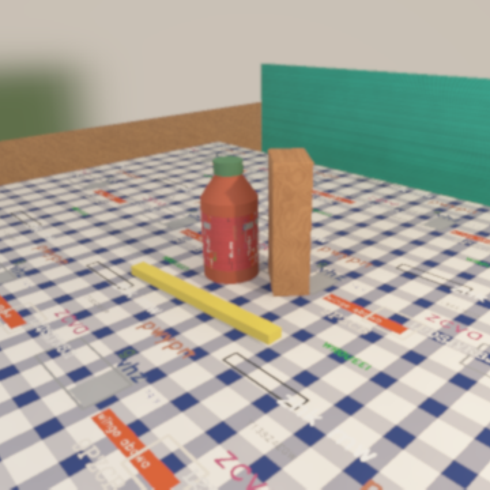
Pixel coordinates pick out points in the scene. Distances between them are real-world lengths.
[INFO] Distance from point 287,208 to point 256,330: 11.3 cm
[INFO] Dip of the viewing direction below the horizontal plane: 23°
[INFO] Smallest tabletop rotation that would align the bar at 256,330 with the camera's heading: 45°
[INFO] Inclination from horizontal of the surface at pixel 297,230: 90°
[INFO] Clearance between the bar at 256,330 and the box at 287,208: 4.7 cm
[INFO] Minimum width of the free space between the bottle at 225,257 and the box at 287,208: 1.0 cm
